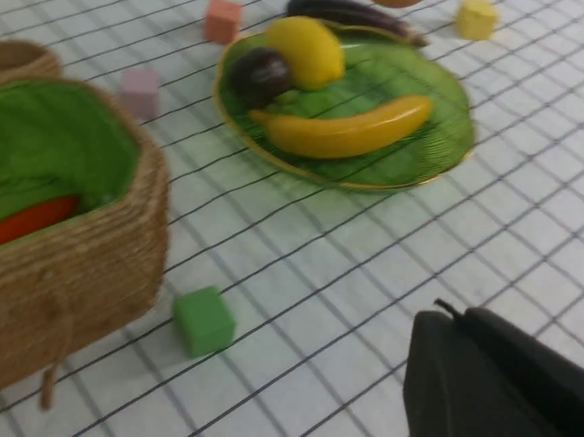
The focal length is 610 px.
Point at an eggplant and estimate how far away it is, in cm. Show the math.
Location: (333, 9)
Endpoints: (289, 0), (418, 31)
Size in the image = sqrt((418 - 289)^2 + (31 - 0)^2) = 133 px
Physical size: about 15.3 cm
Depth = focal length * physical size / size in the image = 610 * 15.3 / 133 = 70.2 cm
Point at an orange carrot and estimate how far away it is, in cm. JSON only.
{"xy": [49, 212], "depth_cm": 48.4}
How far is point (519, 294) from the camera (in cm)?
49.3
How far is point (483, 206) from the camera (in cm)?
55.5
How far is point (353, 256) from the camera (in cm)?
50.5
